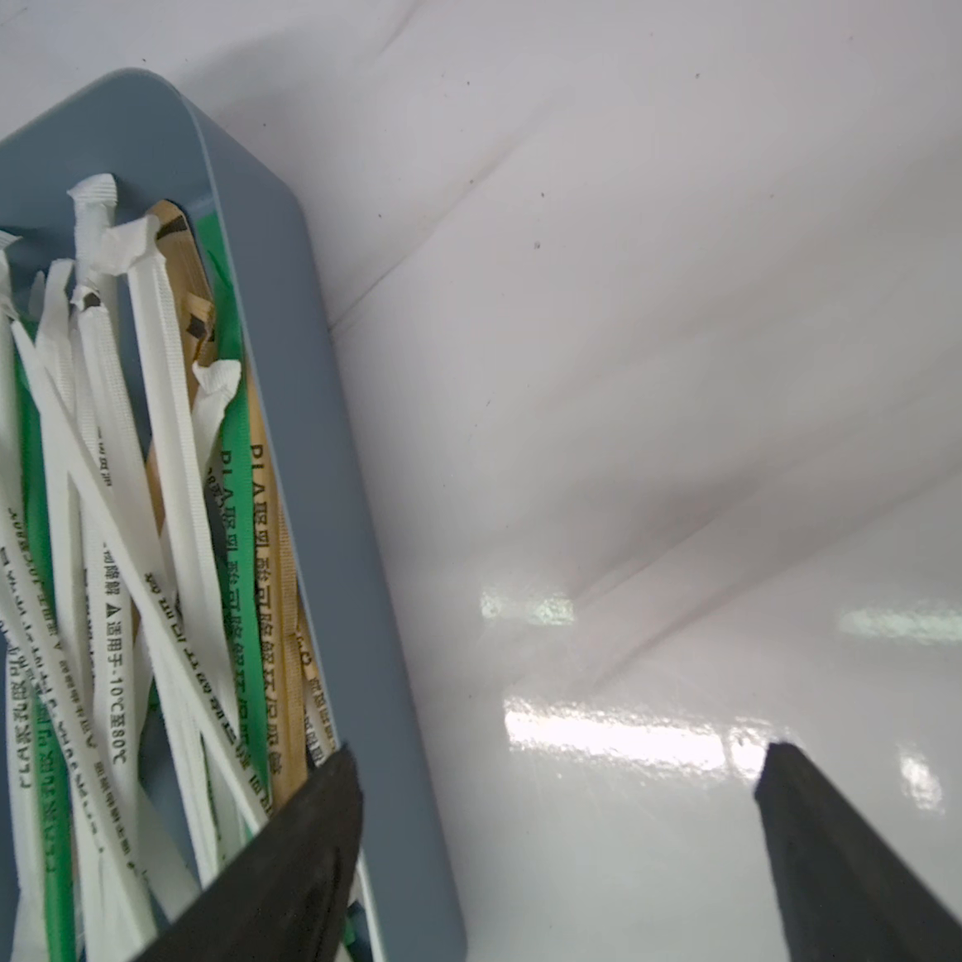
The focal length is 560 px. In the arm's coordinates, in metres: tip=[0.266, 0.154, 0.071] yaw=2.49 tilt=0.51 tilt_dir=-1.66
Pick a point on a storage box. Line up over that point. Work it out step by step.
Storage box: pixel (126, 129)
Going straight down, the gripper lands at: (626, 674)
Error right in the picture ~ -0.130 m
Error up in the picture ~ 0.137 m
Picture right, in the arm's axes = (cos(yaw), sin(yaw)) = (cos(2.49), sin(2.49)) = (-0.795, 0.606)
Picture up, in the arm's axes = (-sin(yaw), cos(yaw)) = (-0.606, -0.795)
Move = error right * picture right + error up * picture up = -0.130 * (-0.795, 0.606) + 0.137 * (-0.606, -0.795) = (0.020, -0.188) m
Goal = tip + move = (0.266, 0.154) + (0.020, -0.188) = (0.286, -0.034) m
Distance to move = sqrt(0.020**2 + (-0.188)**2) = 0.189 m
Lined up before the move (within 0.02 m)? 0.189 >= 0.02, so no
